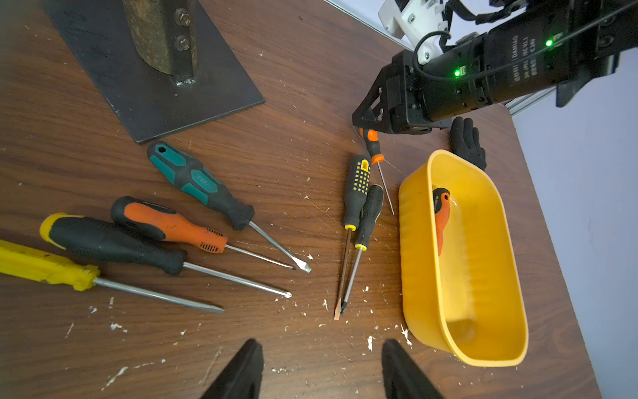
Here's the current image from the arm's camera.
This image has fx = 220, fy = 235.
Query: Quick check: how far is point (504, 52) from the yellow storage box near (414, 242)?
Result: 18.7 cm.
Query: How far into the scene is the yellow storage box near (414, 242), counting from the camera?
Result: 28.2 cm.
Query: What's the depth of point (504, 52) in this frame?
Result: 17.2 cm.
Query: Which object lies further away from the lens, point (190, 208) or point (296, 189)?
Result: Point (296, 189).
Query: How far away does point (261, 117) sit from the point where this was shot?
Result: 27.4 cm.
Query: Calculate the distance from point (190, 208) to point (534, 234).
Result: 70.0 cm.
Query: Please determine how far apart point (156, 63) and point (296, 189) are.
Result: 18.0 cm.
Query: Checking: how far is point (156, 63) from my camera right now?
Result: 22.1 cm.
